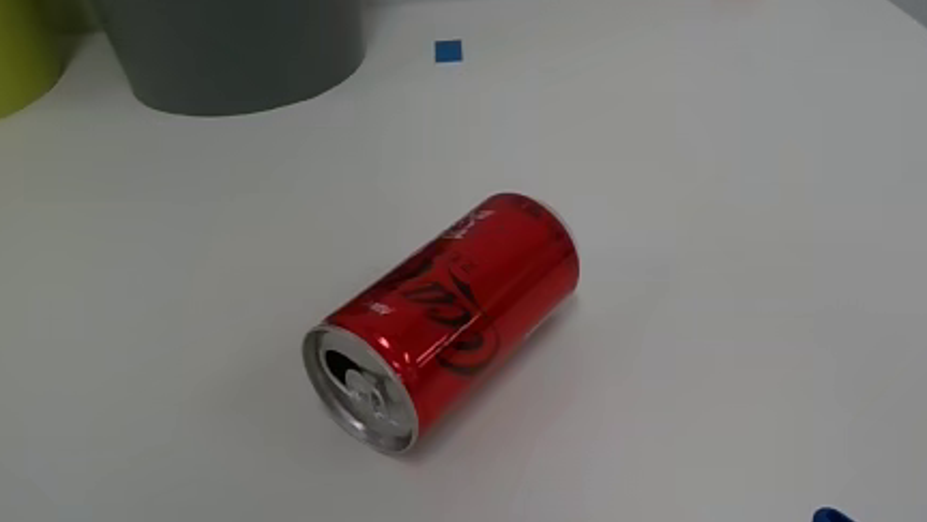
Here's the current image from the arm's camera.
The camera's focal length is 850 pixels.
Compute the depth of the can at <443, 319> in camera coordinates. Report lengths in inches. 11.2
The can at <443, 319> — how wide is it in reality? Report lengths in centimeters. 5.0
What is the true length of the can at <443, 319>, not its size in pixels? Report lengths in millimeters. 113
